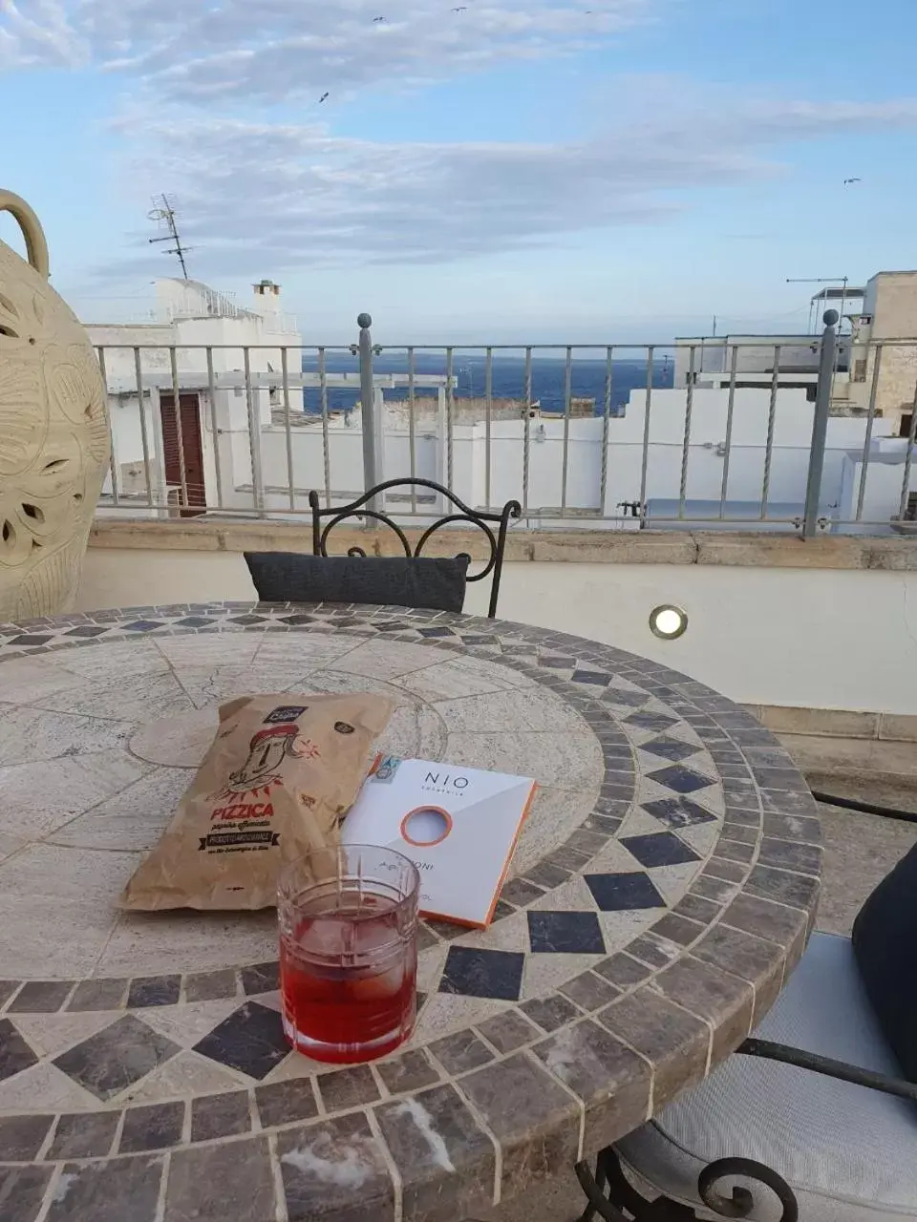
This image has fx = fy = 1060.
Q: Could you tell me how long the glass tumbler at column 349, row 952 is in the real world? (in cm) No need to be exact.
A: 12 cm
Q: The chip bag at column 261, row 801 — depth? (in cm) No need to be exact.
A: 64 cm
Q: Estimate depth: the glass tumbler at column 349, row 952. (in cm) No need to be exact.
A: 56 cm
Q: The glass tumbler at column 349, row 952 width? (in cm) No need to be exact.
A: 7 cm
